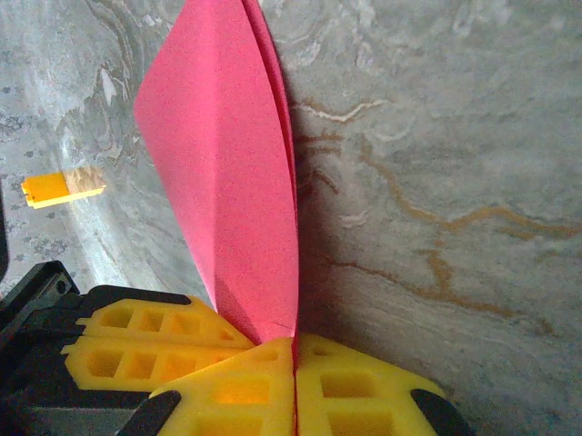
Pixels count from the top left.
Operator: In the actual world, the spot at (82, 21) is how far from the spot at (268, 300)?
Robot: roughly 18.6cm
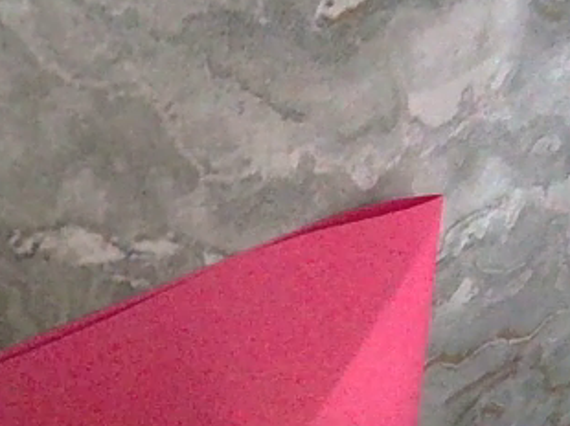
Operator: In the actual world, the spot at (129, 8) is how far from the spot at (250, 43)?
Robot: roughly 1.4cm
